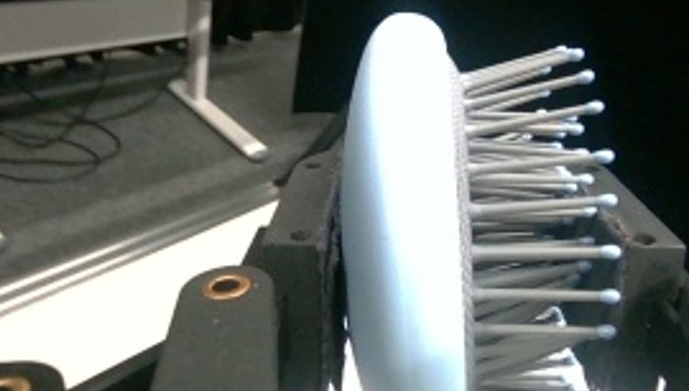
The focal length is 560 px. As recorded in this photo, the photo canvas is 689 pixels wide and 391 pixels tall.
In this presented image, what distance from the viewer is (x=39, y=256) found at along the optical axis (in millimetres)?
1324

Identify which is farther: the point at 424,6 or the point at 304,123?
the point at 304,123

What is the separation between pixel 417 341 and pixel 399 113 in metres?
0.03

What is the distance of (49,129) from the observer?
168.3 cm

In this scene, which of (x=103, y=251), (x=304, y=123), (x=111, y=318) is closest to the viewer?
(x=111, y=318)

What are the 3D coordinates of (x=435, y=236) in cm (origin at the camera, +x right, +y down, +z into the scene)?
(1.2, 0.5, 7.4)

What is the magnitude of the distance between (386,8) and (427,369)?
5.072 feet

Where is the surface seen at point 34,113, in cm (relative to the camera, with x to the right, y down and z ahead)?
(-91.6, -24.7, 172.6)

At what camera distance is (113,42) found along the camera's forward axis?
5.332 ft

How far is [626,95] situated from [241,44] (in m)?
1.61

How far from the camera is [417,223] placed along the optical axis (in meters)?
0.07

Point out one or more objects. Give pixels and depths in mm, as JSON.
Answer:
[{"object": "brush", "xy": [419, 249], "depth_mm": 73}]

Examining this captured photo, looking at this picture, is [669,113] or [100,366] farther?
[669,113]

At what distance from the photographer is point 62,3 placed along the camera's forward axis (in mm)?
1465

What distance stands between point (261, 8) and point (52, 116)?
971 millimetres

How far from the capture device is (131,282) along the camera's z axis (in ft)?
1.55

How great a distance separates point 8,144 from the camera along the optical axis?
5.248 ft

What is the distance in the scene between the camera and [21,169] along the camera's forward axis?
1.53 meters
